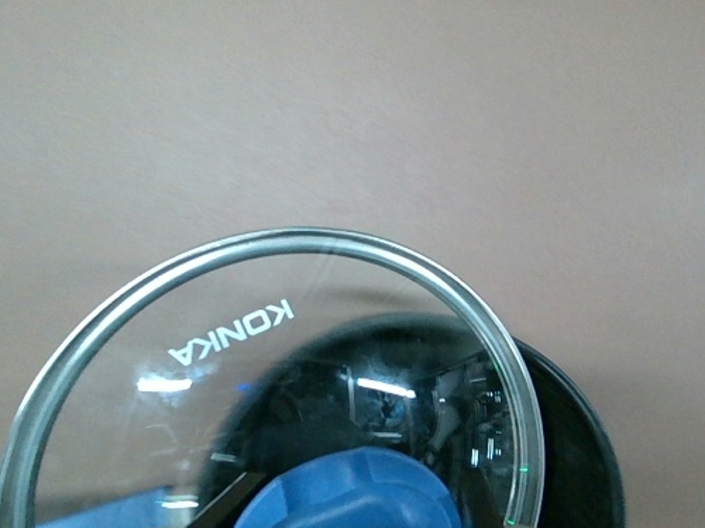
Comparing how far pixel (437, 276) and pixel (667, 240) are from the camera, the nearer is pixel (437, 276).
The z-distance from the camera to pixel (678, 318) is 29 centimetres.
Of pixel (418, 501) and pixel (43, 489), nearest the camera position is pixel (418, 501).
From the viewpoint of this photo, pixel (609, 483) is 22 centimetres away.
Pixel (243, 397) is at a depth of 18 centimetres.
